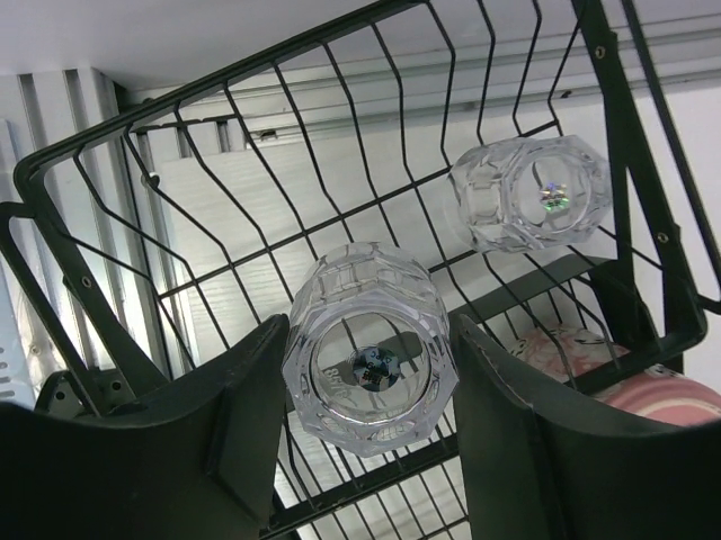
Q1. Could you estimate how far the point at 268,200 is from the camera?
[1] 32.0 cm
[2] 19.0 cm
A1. 1

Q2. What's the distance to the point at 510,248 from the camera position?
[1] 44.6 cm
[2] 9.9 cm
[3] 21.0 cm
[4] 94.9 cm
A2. 3

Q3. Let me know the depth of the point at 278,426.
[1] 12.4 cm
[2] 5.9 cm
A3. 1

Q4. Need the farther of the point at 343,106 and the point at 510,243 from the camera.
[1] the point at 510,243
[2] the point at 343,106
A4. 2

